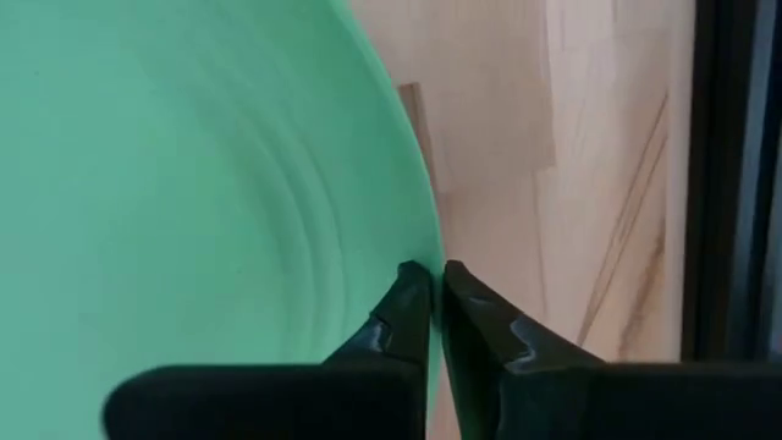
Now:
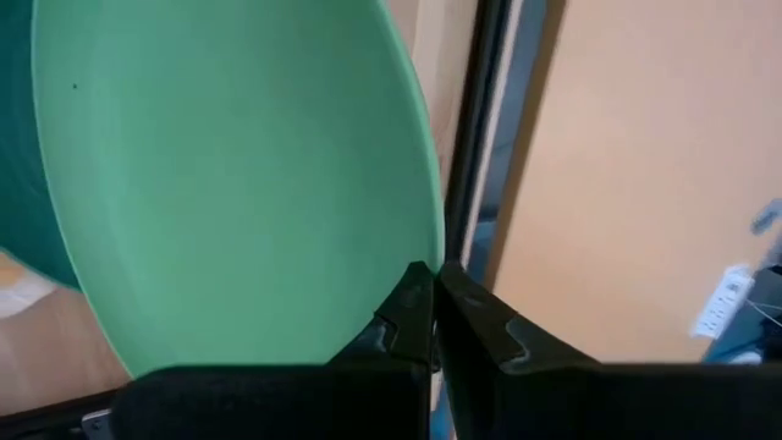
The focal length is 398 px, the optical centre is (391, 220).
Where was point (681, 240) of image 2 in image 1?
out of view
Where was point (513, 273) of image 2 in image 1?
out of view
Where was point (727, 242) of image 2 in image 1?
out of view
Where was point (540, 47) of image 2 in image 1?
out of view
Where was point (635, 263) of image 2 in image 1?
out of view
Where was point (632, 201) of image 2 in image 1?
out of view
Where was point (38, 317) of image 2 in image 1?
out of view
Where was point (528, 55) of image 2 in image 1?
out of view
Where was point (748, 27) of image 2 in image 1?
out of view
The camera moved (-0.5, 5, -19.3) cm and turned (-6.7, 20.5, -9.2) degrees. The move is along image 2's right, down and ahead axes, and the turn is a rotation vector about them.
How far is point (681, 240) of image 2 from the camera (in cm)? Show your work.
In image 1: out of view, so can't triangulate
Estimated depth: about 65.0 cm
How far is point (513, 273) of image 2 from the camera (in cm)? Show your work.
In image 1: out of view, so can't triangulate
Estimated depth: about 50.7 cm
